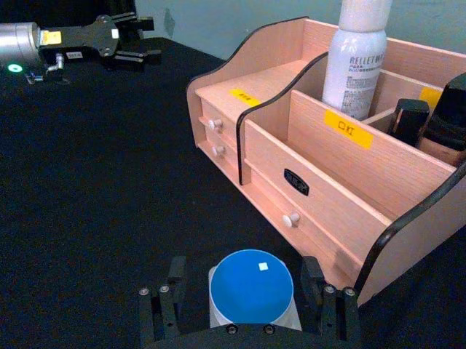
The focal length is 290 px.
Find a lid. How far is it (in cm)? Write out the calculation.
Location: (251, 285)
Opposite edges: (210, 286), (293, 286)
Span in pixels = 293 - 210 = 83 px
Actual span ≈ 5.1 cm
Distance from the camera = focal length × actual span / span in pixels = 290 × 5.1 / 83 = 17.8 cm
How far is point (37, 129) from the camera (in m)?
0.468
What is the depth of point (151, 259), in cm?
27.0
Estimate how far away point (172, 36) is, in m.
0.837
